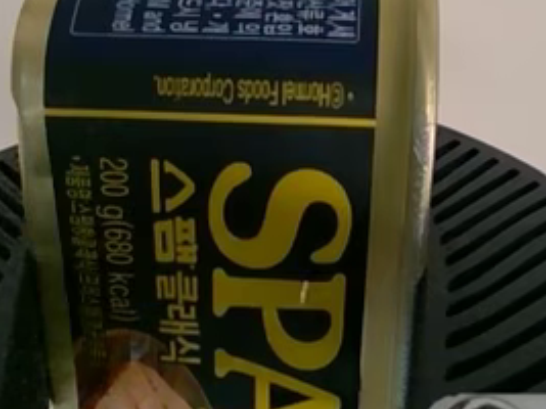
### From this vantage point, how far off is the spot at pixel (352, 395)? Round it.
Somewhere near 4 inches.

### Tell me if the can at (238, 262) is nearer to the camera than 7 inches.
Yep

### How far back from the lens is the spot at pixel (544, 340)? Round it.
Depth: 3 inches.

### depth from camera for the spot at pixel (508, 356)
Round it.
Estimated at 3 inches.

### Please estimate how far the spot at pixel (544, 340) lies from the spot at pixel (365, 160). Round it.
Roughly 1 inch.

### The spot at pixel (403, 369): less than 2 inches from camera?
Nope

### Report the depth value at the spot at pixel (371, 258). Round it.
That's 4 inches.

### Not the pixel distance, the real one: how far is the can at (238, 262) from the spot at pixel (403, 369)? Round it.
My estimate is 1 inch.

